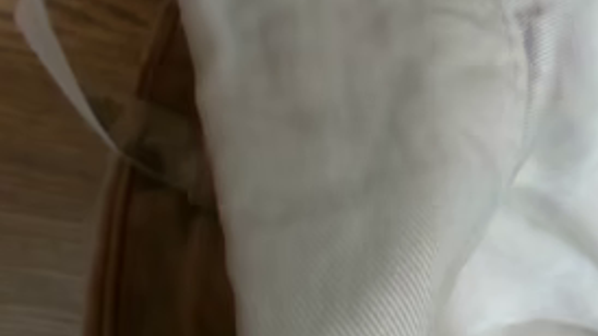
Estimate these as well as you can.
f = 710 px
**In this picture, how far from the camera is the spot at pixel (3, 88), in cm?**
27.9 cm, roughly.

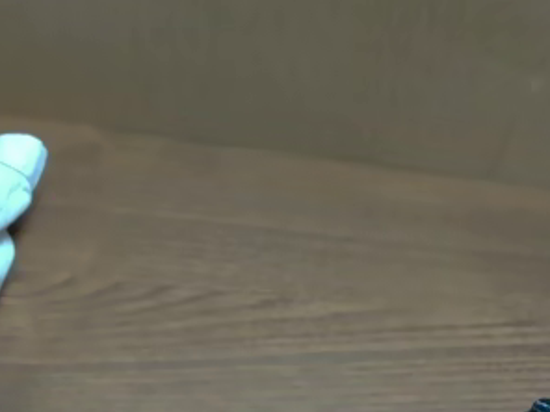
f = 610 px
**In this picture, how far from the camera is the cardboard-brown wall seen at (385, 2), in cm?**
56.6 cm, roughly.

